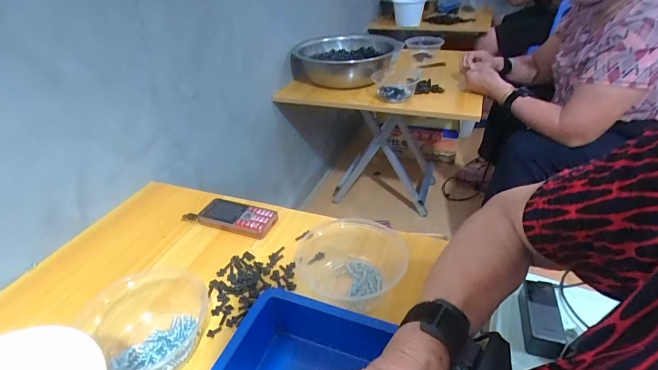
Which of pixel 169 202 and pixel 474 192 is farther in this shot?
pixel 474 192

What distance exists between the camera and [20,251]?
52.4 centimetres

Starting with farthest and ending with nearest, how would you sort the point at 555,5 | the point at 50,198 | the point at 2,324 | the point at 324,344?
the point at 555,5 > the point at 50,198 > the point at 2,324 > the point at 324,344

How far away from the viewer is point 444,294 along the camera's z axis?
311 mm

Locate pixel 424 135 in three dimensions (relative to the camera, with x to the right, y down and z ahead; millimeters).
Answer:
(454, -237, 1714)

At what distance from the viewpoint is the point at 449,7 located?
1909 mm

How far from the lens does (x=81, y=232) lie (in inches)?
23.79

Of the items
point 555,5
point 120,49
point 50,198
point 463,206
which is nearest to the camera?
point 50,198

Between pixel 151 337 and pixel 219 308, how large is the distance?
3.23 inches

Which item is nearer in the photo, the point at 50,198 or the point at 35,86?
the point at 35,86

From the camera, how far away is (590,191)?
27.9 centimetres

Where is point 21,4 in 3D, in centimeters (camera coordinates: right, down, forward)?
(-40.6, -23.7, 47.6)

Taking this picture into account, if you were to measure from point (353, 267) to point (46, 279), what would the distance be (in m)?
0.440

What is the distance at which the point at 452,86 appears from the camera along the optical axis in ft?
3.636

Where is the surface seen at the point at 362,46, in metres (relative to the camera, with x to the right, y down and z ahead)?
(0.113, -0.471, 1.230)

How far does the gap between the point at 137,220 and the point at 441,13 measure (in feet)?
6.031

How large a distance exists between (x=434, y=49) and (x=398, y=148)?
21.36 inches

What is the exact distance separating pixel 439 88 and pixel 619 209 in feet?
2.856

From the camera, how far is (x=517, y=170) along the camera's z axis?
0.902m

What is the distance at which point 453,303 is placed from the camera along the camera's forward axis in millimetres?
303

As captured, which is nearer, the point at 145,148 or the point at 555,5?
the point at 145,148

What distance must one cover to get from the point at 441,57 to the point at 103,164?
110.6cm

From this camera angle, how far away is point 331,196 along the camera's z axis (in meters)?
1.559
